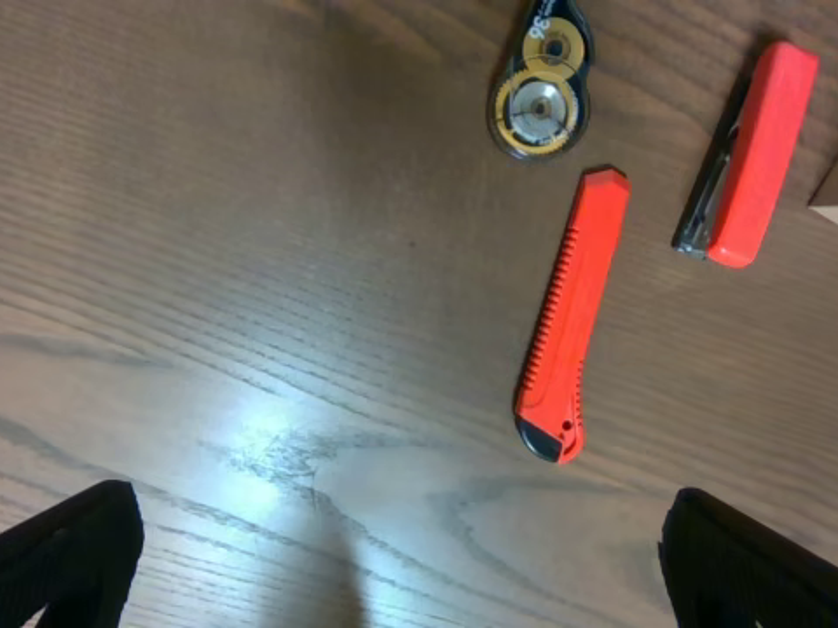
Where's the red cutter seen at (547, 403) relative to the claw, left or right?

Right

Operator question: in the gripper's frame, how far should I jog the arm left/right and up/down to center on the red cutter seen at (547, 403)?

Right: 7.5 centimetres; down: 9.2 centimetres

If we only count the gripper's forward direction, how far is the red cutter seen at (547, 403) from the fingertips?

Approximately 16.4 centimetres

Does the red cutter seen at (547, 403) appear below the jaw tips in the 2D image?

No

